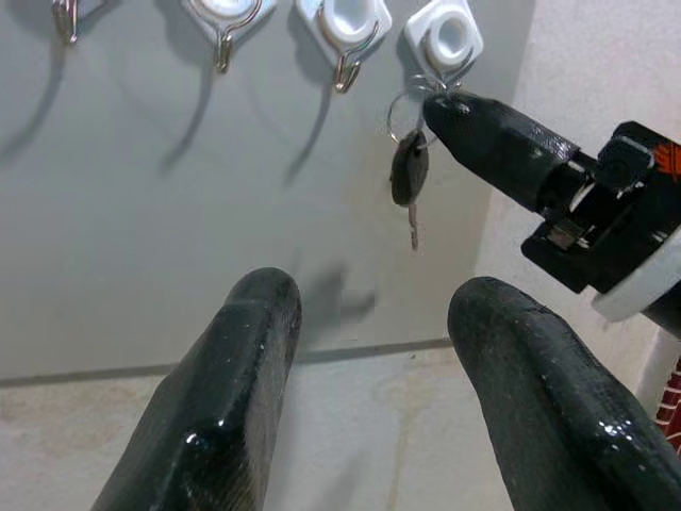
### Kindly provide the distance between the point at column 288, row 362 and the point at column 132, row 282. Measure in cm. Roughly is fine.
I'd say 15 cm.

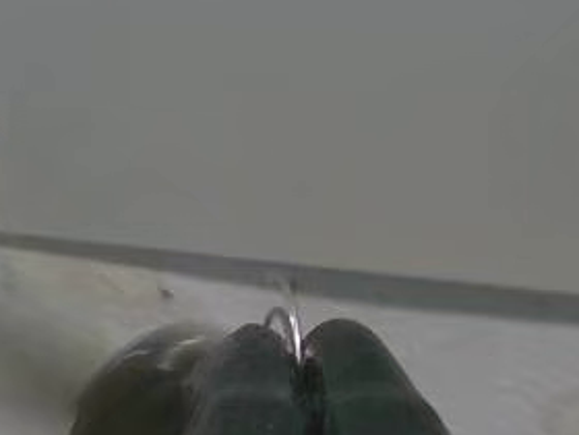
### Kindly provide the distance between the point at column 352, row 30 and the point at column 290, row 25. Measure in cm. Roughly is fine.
I'd say 2 cm.

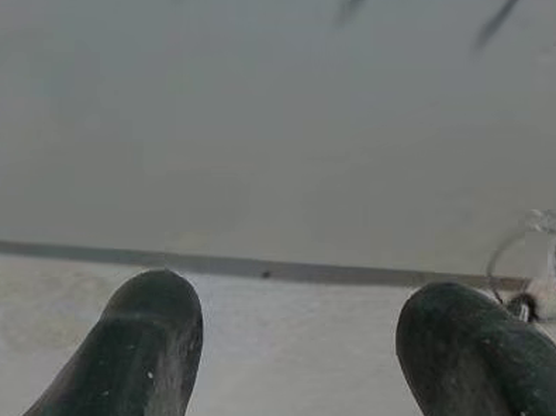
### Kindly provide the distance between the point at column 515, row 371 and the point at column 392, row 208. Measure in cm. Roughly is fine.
I'd say 19 cm.

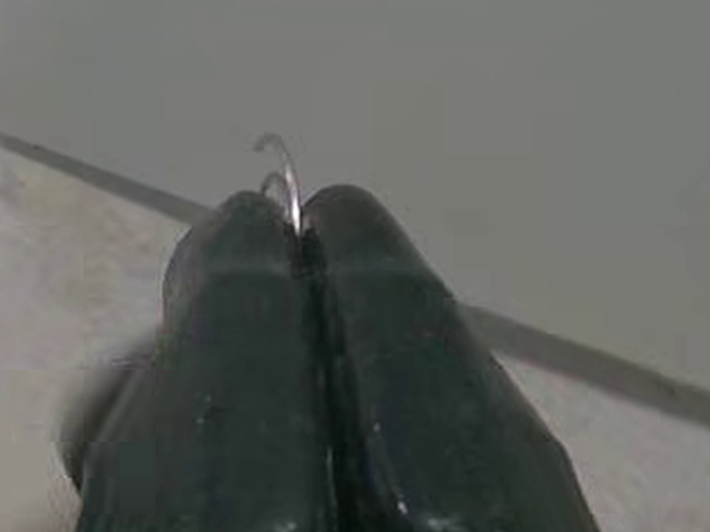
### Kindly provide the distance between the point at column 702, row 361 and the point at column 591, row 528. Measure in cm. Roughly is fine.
I'd say 14 cm.

